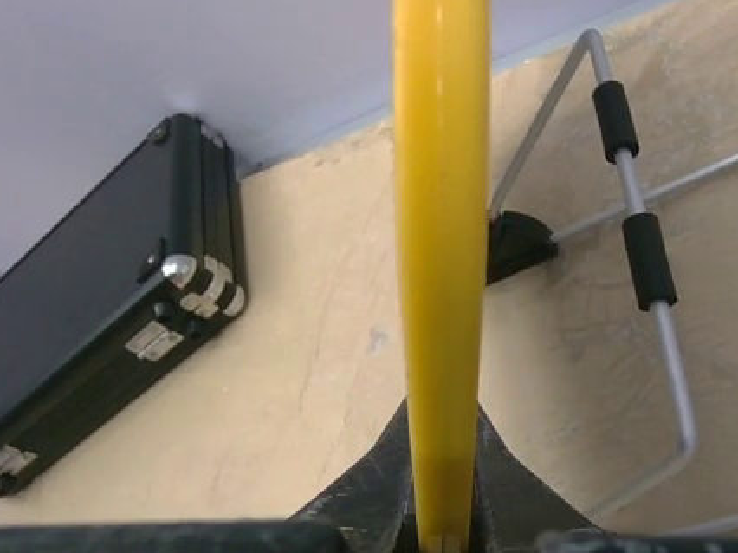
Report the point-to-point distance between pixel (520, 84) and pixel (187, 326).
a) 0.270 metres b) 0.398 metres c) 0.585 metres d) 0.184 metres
a
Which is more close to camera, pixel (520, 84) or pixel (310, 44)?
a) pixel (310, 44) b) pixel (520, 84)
b
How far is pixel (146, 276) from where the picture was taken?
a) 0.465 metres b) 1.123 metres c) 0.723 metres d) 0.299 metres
a
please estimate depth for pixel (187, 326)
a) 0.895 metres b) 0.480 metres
b
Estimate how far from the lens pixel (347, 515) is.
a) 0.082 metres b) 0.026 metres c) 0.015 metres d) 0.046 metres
a
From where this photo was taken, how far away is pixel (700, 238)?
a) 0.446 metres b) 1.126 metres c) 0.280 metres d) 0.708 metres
c
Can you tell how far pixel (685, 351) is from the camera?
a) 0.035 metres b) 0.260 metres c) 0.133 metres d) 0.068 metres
b
